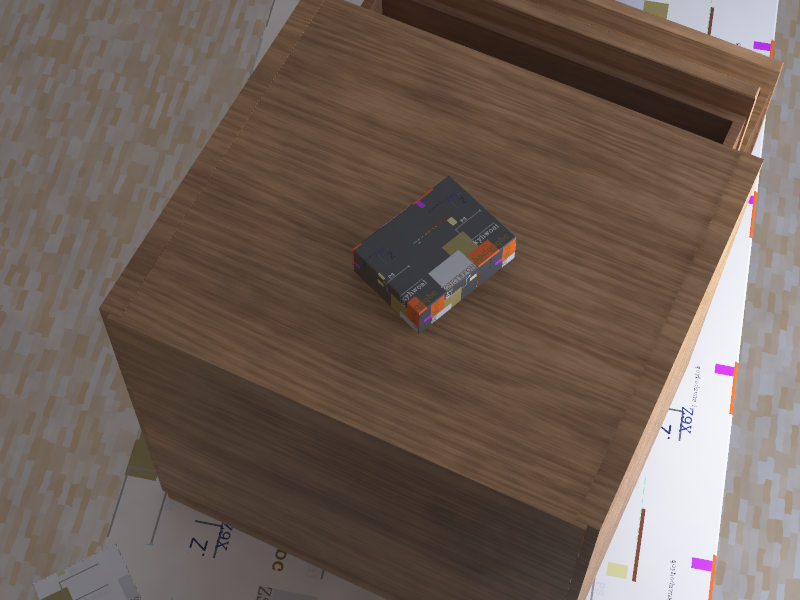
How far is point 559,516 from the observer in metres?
1.01

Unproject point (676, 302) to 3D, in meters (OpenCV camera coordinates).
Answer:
(0.192, 0.002, 1.086)

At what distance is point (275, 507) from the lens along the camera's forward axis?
1.26 meters

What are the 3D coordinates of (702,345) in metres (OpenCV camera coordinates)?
(0.281, 0.042, 1.448)

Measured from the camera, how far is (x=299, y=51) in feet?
3.91

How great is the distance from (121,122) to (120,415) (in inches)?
18.70

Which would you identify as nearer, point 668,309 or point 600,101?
point 668,309

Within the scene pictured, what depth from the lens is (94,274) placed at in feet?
7.13

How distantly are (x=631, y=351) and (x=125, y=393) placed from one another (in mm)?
1150

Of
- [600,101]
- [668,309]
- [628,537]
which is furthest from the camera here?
[628,537]

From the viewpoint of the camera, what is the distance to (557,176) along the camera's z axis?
44.74 inches

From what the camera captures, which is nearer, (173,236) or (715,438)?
(173,236)

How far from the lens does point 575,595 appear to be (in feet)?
3.69

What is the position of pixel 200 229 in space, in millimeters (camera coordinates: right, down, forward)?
(-142, -50, 1114)

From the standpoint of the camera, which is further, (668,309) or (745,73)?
(745,73)

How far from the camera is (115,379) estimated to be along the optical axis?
6.879 ft

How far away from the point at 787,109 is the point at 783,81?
0.05 m

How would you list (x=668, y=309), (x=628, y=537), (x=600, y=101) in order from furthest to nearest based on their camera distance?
(x=628, y=537)
(x=600, y=101)
(x=668, y=309)

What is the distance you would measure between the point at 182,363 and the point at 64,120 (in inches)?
51.13

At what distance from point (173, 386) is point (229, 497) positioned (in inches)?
7.50

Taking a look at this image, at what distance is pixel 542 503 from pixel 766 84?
58.1 centimetres

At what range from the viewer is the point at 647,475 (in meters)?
1.39

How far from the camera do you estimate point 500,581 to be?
116.1cm
